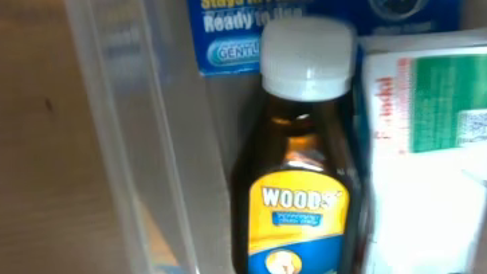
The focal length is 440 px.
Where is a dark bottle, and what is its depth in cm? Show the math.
Location: (294, 180)
Opposite edges: (240, 157), (352, 157)
Span in the image = 352 - 240 = 112 px
Real span ≈ 4.0 cm
Depth = focal length * real span / span in the image = 440 * 4.0 / 112 = 15.7 cm
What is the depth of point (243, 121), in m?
0.201
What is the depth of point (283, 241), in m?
0.164
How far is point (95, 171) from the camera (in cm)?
20.3
